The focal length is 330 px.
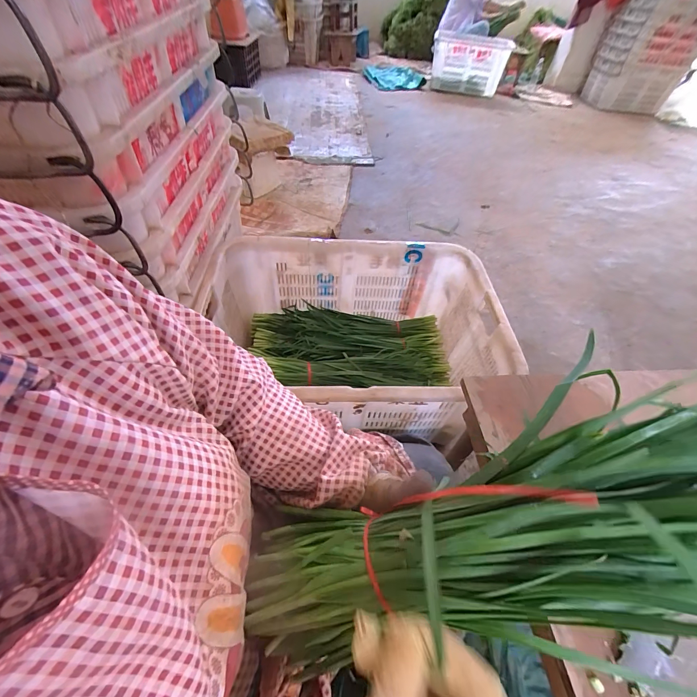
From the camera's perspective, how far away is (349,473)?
33.9cm

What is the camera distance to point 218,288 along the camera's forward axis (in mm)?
758

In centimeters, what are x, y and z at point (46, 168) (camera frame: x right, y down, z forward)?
(-36.6, -21.8, 40.0)

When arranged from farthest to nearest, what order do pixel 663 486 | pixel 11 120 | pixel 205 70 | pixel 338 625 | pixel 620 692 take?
1. pixel 205 70
2. pixel 11 120
3. pixel 620 692
4. pixel 338 625
5. pixel 663 486

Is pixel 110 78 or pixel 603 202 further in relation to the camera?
pixel 603 202

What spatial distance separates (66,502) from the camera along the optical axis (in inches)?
6.00

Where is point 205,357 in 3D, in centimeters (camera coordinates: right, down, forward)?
(-12.4, 0.8, 28.6)

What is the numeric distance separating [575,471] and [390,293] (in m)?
0.792

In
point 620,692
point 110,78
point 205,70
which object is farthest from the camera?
point 205,70

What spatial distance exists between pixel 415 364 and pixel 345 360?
195mm

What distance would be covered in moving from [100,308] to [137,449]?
84 millimetres

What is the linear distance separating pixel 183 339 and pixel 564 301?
53.84 inches

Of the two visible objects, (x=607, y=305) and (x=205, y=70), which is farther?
(x=607, y=305)

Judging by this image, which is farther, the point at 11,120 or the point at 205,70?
the point at 205,70

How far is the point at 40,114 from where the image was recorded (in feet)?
1.202

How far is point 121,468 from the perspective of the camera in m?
0.184

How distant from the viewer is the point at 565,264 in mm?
1378

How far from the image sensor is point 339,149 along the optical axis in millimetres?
1818

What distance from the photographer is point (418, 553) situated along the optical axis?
0.255 meters

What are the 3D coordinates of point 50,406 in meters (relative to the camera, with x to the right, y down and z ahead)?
(-0.143, 0.028, 0.158)

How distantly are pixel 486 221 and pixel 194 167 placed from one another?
1325mm

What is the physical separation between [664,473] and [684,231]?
2.066m

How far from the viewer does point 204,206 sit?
75.7cm
